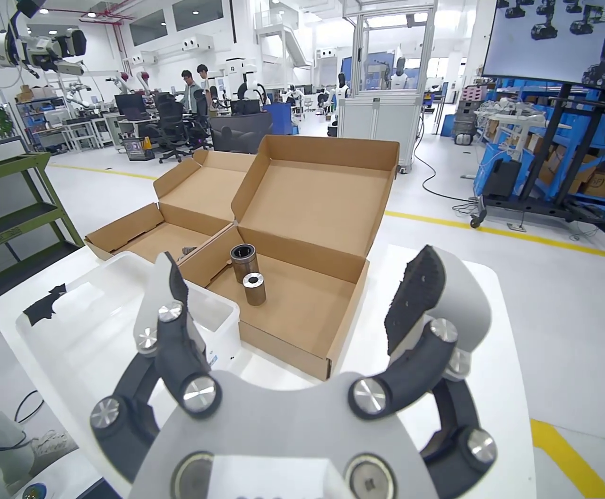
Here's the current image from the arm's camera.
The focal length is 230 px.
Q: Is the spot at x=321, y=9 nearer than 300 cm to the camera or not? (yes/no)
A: no
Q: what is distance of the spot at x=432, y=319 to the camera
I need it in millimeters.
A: 77 mm
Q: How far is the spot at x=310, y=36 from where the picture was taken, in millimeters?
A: 4865 mm
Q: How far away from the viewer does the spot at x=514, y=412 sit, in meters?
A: 0.252 m
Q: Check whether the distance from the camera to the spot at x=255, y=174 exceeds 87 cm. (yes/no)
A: no
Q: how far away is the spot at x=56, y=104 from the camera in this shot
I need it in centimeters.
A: 396.0 cm
